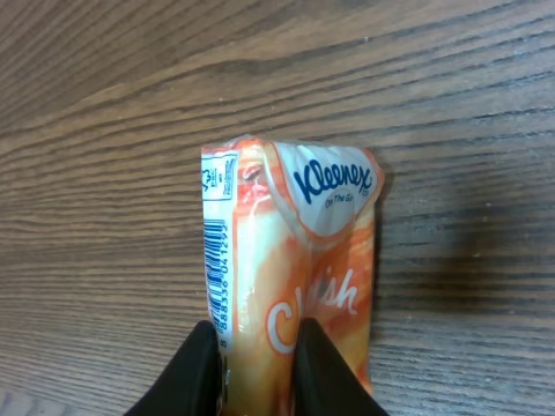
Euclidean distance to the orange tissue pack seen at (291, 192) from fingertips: 42 mm
